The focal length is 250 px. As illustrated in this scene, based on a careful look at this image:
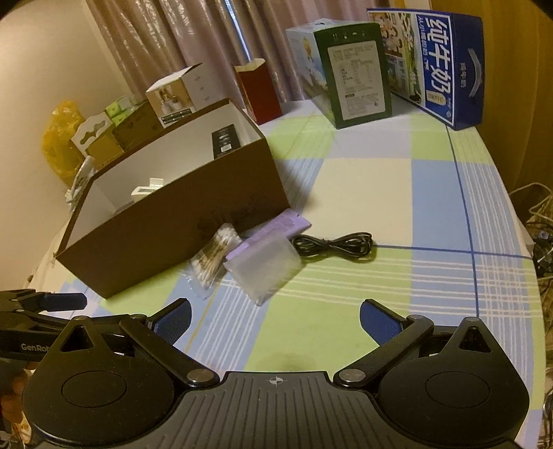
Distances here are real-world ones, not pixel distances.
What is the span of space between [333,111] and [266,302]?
36.5cm

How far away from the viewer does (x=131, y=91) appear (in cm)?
155.6

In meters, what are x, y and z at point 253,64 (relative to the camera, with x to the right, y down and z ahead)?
(-0.052, -0.400, 0.495)

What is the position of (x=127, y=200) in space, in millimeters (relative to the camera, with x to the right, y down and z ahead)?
(-330, -86, 501)

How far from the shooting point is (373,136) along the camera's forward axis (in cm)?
41.8

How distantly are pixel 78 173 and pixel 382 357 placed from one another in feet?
4.469

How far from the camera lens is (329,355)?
220 millimetres

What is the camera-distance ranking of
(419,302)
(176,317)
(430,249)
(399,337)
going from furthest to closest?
(430,249), (419,302), (176,317), (399,337)

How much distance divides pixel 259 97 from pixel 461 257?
512 mm

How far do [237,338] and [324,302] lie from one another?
9.9cm

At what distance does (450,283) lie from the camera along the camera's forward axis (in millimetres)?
222

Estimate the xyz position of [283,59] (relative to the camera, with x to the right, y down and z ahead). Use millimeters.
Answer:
(39, -1015, 1205)

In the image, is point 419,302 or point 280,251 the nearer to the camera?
point 419,302

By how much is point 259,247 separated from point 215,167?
0.104 metres

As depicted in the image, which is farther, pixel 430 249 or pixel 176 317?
pixel 430 249

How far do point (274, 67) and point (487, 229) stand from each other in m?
1.419

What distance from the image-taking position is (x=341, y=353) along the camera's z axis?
0.219 meters

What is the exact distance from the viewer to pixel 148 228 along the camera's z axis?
0.300 m

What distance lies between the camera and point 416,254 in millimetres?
257

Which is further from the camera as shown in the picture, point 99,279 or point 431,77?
point 431,77

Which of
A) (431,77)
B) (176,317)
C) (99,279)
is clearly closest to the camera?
(176,317)

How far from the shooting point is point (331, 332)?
0.236 meters

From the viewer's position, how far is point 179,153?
48.1cm
